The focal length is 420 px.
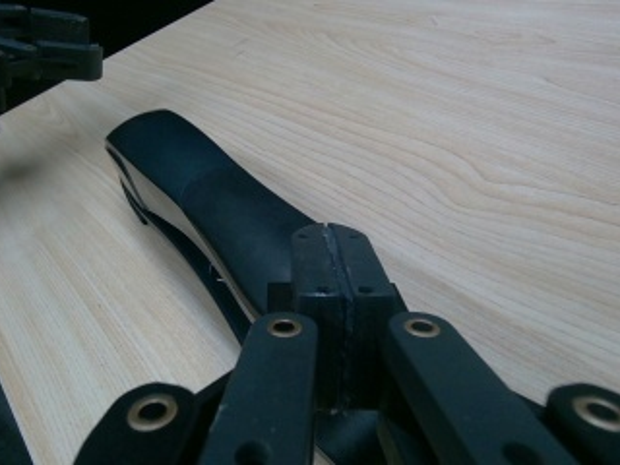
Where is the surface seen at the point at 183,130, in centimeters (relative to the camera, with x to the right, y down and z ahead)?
(-6.8, -5.5, 22.2)

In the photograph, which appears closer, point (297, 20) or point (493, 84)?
point (493, 84)

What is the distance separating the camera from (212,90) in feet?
1.228

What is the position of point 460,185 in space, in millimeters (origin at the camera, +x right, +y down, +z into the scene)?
(83, -26, 238)

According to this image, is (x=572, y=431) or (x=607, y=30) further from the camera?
(x=607, y=30)

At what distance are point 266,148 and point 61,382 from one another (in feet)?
0.618

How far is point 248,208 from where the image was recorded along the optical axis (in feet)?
0.579

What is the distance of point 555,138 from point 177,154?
0.213 meters

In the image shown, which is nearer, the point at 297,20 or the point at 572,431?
the point at 572,431

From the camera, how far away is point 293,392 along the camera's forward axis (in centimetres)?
5.5

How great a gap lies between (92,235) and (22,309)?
59 millimetres

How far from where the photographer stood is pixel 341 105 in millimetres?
316

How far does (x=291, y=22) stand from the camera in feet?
1.454

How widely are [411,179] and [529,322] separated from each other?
10.3cm

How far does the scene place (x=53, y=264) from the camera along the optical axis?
254 millimetres

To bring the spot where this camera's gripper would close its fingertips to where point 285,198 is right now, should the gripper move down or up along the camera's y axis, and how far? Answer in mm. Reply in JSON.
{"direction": "up", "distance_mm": 27}

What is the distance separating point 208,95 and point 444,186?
0.230 metres

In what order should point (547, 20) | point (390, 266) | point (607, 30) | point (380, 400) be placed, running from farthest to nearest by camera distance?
point (547, 20) → point (607, 30) → point (390, 266) → point (380, 400)

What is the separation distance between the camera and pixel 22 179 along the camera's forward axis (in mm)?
331

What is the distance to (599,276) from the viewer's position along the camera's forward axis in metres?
0.186

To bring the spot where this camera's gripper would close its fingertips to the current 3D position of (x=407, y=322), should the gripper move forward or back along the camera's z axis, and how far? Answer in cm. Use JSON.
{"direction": "back", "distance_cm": 4.1}

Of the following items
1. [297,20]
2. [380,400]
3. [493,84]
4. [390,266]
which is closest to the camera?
[380,400]

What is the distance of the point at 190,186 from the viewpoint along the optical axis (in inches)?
7.57

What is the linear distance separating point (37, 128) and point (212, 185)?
30.6 cm

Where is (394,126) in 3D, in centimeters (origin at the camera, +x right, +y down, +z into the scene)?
(5.6, -7.1, 28.7)

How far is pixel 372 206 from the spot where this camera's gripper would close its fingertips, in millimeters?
132

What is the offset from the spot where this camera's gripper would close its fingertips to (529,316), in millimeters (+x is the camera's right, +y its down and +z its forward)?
(88, 29, 67)
